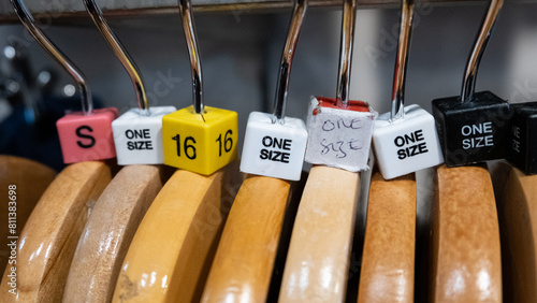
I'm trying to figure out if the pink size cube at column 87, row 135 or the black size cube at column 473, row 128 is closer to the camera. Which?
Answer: the black size cube
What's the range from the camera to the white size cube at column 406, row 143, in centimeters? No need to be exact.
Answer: ~15 cm
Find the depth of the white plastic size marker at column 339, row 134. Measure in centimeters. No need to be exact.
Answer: ~15 cm
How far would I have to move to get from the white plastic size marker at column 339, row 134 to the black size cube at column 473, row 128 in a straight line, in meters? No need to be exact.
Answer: ~0.03 m
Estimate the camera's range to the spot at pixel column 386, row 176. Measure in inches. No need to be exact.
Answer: ~6 in
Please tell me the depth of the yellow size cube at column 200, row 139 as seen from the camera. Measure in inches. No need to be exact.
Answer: ~6 in
